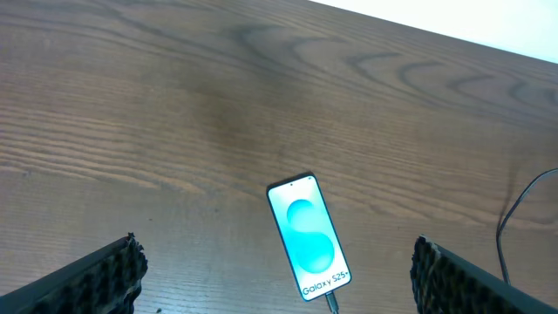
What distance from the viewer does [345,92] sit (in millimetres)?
466

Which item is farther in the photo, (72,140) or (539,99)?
(539,99)

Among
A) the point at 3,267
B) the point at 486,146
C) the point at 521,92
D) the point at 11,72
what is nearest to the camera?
the point at 3,267

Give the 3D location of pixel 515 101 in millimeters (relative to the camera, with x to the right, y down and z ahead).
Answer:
(457, -108, 546)

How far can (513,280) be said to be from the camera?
45.2 centimetres

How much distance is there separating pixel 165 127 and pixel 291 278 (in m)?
0.269

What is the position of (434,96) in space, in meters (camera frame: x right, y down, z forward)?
(0.274, -0.109, 0.505)

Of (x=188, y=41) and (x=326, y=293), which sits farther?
(x=188, y=41)

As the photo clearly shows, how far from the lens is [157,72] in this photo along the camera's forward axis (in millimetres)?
407

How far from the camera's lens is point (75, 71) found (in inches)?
15.10

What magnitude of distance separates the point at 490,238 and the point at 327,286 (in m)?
0.295

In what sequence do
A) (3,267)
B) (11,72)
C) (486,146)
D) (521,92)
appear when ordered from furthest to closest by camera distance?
(521,92)
(486,146)
(11,72)
(3,267)

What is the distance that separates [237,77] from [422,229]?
370 millimetres

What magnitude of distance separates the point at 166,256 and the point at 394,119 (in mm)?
403

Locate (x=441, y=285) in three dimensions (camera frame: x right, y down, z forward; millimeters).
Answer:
(45, 36, 80)

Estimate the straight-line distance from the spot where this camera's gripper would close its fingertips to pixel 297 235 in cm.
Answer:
30.1

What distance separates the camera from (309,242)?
386mm

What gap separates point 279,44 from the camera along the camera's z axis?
46.0 centimetres

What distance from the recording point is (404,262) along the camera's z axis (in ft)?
1.378

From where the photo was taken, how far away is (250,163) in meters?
0.406

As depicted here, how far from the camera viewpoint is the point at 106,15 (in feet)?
1.348

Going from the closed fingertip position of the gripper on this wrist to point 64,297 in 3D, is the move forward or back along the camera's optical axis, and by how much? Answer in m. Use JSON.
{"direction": "back", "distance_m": 0.034}

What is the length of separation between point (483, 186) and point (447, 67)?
225mm

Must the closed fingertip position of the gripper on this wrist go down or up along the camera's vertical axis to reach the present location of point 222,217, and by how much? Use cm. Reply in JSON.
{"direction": "down", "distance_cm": 4.7}

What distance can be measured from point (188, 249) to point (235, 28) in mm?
339

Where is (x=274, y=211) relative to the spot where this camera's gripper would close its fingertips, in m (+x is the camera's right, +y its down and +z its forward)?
(-0.009, 0.041, 0.295)

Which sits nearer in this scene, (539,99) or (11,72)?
(11,72)
